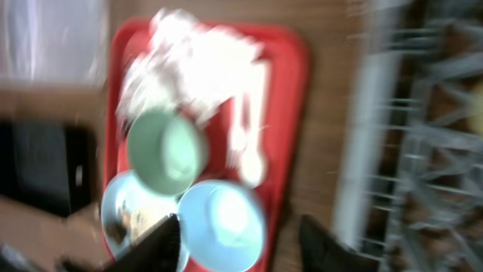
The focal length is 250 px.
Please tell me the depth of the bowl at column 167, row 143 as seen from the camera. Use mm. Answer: 370 mm
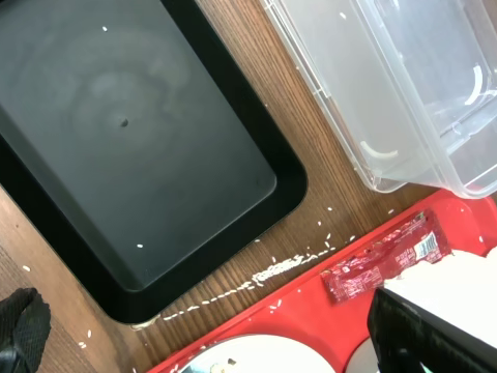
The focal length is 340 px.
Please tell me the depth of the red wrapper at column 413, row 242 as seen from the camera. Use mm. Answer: 320 mm
